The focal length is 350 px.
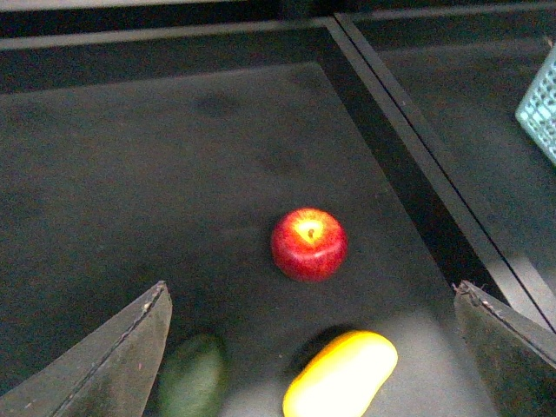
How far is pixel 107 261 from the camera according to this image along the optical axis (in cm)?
38.4

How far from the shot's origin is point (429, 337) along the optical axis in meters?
0.371

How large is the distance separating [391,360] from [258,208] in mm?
227

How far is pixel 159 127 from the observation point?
49.8 cm

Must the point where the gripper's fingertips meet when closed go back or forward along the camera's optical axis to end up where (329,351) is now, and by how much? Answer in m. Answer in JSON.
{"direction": "forward", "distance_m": 0.222}

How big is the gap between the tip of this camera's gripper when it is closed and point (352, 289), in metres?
0.306

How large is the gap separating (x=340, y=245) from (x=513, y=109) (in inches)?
19.08

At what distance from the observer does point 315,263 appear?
34.0cm

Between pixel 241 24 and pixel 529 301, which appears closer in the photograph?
pixel 529 301

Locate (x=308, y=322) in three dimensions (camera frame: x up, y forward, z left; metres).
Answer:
(-0.116, 0.366, -0.032)

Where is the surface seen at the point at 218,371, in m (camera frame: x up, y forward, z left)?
(-0.132, 0.287, 0.050)

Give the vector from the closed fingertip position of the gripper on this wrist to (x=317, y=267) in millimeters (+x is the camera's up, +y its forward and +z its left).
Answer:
(-31, 241, -31)

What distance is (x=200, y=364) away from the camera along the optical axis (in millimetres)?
285

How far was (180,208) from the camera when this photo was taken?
43.0cm

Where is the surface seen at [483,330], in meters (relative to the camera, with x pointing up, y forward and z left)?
(-0.030, 0.086, -0.051)

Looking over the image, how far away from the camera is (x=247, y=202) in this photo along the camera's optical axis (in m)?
0.443

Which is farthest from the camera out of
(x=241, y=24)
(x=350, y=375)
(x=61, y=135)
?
(x=241, y=24)

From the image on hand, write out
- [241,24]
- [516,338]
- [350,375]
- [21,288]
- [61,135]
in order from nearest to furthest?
1. [516,338]
2. [350,375]
3. [21,288]
4. [61,135]
5. [241,24]

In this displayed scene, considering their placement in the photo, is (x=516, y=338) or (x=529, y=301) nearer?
(x=516, y=338)

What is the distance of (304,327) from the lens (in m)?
0.362

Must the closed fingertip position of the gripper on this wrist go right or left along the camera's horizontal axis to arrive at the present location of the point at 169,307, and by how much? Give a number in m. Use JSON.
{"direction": "left", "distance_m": 0.040}

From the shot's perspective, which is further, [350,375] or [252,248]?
[252,248]

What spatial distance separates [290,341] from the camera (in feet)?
1.159

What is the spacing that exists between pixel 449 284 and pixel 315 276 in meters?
0.174

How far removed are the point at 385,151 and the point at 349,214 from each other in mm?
110

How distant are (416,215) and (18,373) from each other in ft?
1.502

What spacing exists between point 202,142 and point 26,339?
0.305 metres
